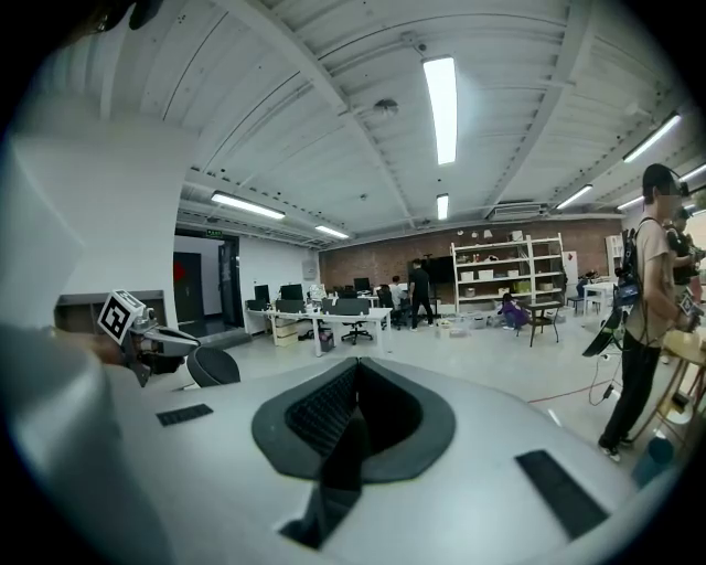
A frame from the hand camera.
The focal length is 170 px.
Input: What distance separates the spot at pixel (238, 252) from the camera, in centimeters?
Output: about 396.7 centimeters
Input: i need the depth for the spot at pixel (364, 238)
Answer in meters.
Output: about 5.499 meters
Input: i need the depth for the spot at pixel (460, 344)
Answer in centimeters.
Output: about 255.0 centimeters
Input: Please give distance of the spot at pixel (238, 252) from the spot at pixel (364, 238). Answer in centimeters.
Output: about 384.1 centimeters
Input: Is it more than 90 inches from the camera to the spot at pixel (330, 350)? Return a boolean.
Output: true
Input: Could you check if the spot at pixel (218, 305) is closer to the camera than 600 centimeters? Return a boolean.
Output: true
